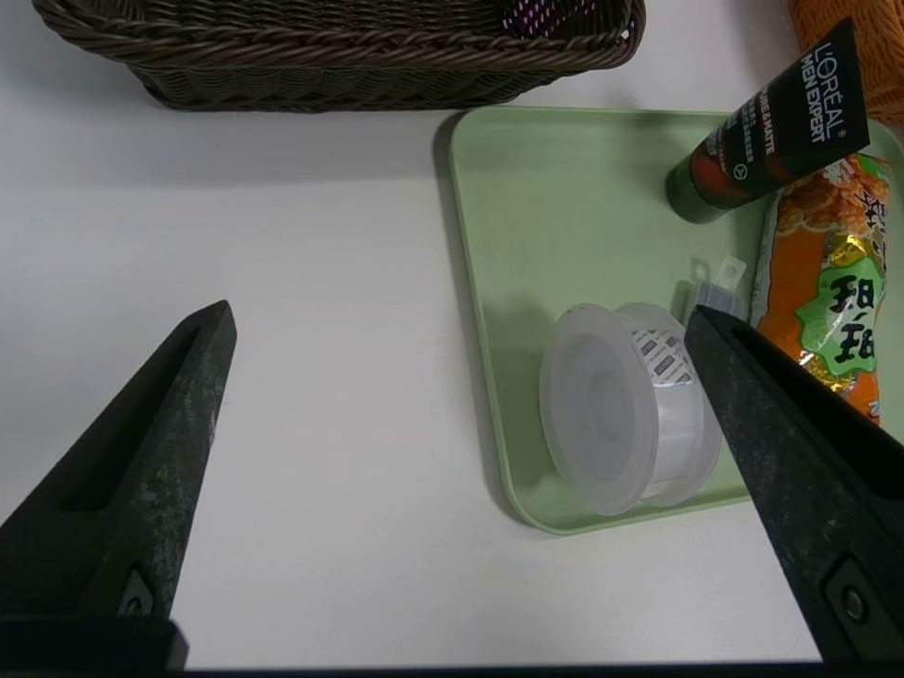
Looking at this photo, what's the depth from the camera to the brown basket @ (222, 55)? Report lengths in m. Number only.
0.266
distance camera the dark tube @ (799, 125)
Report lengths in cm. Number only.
33.1
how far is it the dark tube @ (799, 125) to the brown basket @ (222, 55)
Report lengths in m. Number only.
0.304
